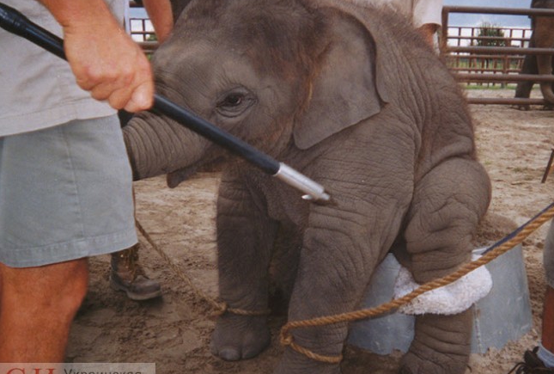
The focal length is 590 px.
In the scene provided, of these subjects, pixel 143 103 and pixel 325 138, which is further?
pixel 325 138

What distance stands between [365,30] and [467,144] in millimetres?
648

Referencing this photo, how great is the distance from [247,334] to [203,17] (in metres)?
1.26

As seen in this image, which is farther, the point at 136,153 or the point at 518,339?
the point at 518,339

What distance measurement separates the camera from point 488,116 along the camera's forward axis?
8.73 metres

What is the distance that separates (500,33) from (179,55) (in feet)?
69.4

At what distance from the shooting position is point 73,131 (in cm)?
126

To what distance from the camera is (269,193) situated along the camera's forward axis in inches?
91.7

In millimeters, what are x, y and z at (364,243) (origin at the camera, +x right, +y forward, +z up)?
(314, 2102, -203)

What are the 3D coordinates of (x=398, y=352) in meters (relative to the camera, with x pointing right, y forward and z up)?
(0.51, 2.46, -0.69)

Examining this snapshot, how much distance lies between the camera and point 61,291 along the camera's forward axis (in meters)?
1.33

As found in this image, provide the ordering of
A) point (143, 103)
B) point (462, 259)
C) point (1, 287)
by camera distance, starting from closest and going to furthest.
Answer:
point (143, 103) → point (1, 287) → point (462, 259)

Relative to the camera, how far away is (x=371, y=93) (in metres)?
2.21

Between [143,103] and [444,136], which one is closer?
[143,103]

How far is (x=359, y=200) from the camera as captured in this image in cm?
211

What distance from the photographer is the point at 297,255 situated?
8.70 ft

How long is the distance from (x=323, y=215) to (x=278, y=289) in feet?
2.90

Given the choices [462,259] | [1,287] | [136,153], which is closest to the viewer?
[1,287]

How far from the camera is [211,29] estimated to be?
6.85 feet

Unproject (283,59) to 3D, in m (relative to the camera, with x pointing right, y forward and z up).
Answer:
(0.03, 2.11, 0.45)

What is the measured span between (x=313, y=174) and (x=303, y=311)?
0.50 metres

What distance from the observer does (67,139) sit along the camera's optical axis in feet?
4.11

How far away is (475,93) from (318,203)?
1279cm
